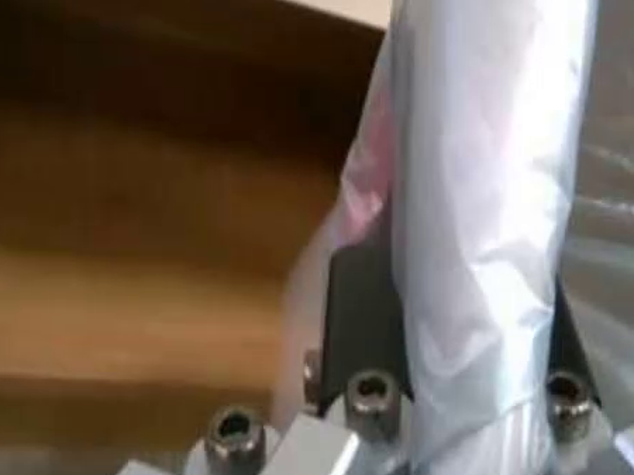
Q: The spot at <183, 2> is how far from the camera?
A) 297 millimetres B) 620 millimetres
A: B)
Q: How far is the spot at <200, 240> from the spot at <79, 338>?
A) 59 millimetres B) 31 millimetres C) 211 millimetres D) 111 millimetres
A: D)
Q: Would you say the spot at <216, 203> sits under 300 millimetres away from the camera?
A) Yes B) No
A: B)
